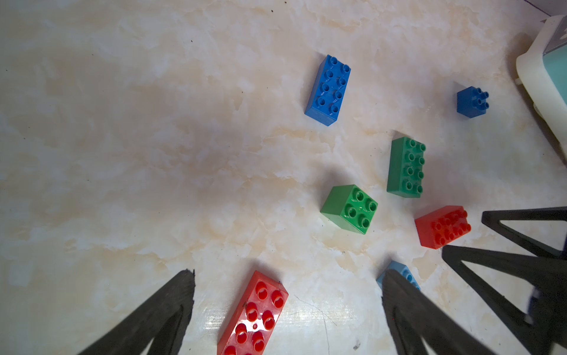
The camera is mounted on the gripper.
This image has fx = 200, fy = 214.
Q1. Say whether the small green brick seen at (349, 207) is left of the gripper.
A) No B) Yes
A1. A

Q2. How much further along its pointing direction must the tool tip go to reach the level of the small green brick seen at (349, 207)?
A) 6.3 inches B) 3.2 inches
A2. B

